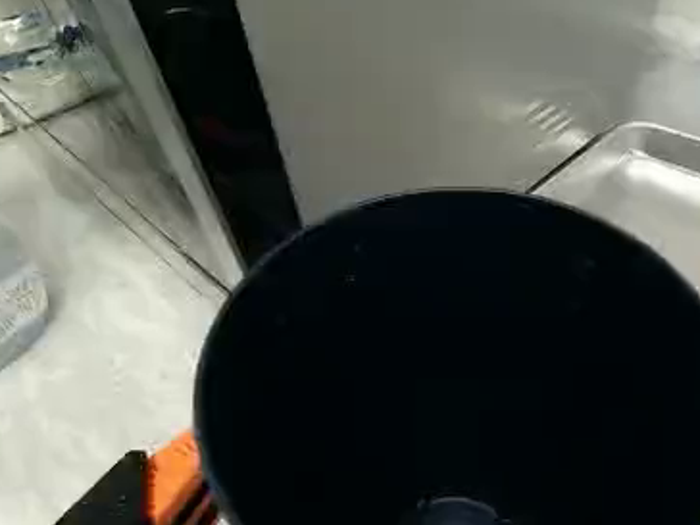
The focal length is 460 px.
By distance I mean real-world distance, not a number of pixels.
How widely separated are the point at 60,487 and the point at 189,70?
227mm

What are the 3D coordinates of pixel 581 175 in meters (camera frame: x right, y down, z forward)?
(0.187, -0.071, 0.355)

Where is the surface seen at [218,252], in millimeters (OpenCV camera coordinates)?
(-51, -3, 198)

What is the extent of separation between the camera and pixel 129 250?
0.388m

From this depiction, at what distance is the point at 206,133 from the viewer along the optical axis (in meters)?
0.155

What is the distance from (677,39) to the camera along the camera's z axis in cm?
35.9

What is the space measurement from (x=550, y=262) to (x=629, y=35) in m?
0.324

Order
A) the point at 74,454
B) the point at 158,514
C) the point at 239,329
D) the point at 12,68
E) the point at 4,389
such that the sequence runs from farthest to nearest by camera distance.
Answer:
the point at 12,68 → the point at 4,389 → the point at 74,454 → the point at 158,514 → the point at 239,329

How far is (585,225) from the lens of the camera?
94 millimetres

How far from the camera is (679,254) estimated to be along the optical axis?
0.292 meters

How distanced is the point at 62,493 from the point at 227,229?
0.181 m

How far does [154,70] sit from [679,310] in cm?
14.3

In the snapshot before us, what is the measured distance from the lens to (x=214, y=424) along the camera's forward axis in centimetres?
8.0

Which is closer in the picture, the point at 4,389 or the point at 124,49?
the point at 124,49

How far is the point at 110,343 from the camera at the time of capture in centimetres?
32.0

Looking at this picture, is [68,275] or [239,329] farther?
[68,275]

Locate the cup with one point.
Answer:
(466, 383)

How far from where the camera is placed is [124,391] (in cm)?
29.0
